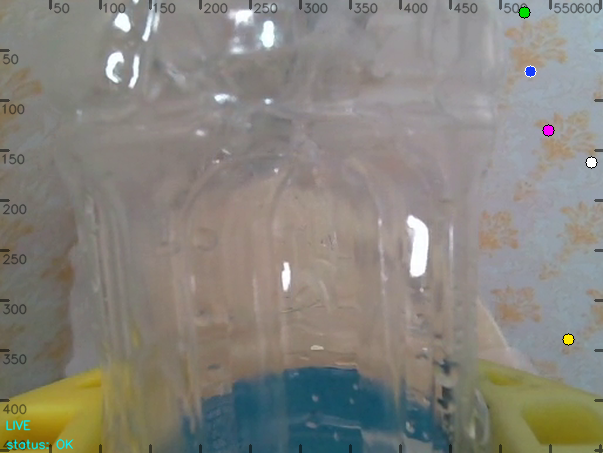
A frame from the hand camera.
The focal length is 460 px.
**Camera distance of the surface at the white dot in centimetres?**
44.0

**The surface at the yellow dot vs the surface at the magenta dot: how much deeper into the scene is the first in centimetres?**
6.7

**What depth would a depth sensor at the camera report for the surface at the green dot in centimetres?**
41.9

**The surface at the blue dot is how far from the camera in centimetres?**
43.5

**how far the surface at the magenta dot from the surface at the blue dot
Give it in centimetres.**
6.1

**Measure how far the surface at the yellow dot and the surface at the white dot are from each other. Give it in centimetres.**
20.3

